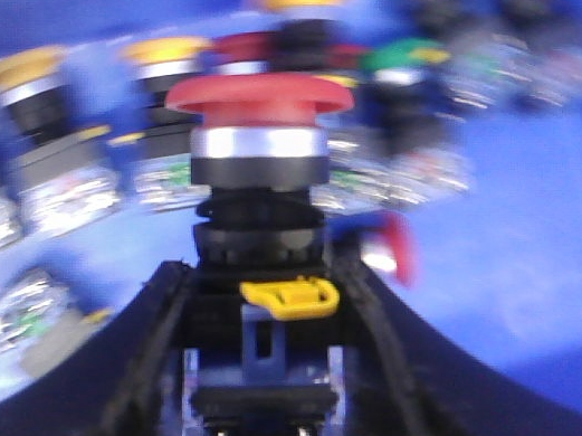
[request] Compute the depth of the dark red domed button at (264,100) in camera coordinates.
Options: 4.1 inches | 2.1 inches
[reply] 4.1 inches
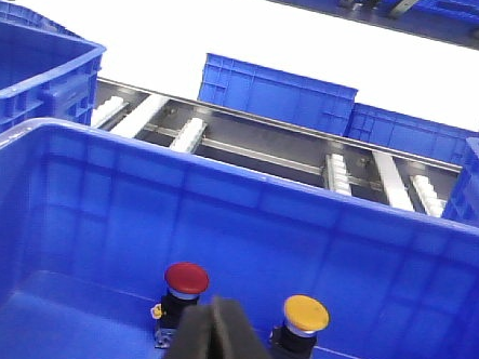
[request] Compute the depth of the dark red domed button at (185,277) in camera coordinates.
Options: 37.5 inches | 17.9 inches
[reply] 17.9 inches
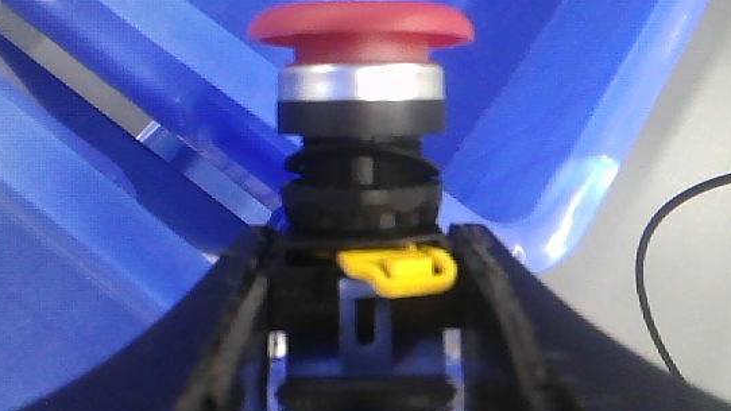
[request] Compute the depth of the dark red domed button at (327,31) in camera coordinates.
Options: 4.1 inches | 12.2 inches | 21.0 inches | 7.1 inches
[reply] 4.1 inches
